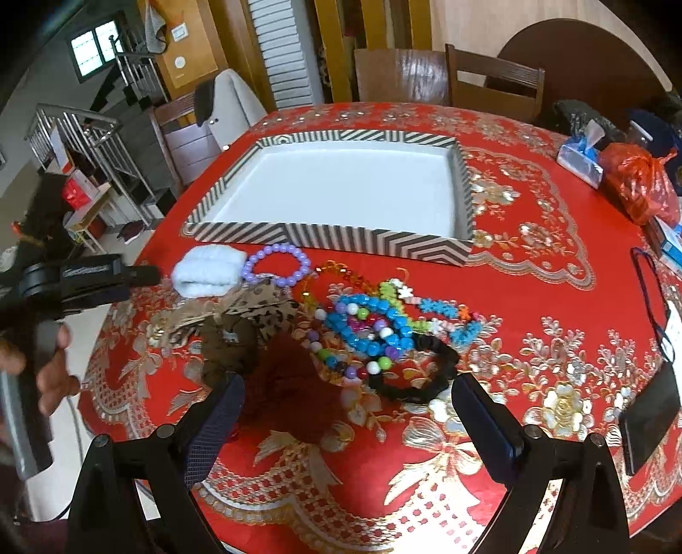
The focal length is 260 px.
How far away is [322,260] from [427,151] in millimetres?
254

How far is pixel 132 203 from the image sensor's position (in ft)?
5.087

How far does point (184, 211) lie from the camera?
0.362 metres

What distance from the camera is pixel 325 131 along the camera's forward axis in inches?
13.87

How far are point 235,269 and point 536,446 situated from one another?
257mm

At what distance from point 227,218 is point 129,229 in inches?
94.09

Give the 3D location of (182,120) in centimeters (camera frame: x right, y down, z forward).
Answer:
(-65.7, -74.1, 72.7)

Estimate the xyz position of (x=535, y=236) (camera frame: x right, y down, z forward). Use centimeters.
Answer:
(22.8, -7.9, 24.6)

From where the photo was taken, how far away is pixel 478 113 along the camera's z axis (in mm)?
459

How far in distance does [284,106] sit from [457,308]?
1.223 m

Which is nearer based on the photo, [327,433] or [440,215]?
[327,433]

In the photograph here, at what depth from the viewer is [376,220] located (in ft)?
0.910

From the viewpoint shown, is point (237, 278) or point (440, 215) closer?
point (237, 278)

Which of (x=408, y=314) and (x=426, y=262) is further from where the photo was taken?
(x=426, y=262)

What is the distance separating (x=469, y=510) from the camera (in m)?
0.130

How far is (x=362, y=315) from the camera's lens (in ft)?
0.676

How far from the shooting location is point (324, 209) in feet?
0.978

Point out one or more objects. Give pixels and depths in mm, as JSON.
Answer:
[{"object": "red cloth", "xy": [533, 298], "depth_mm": 208}, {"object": "tray", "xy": [332, 187], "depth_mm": 320}, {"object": "dark red scrunchie", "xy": [294, 383], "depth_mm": 197}]
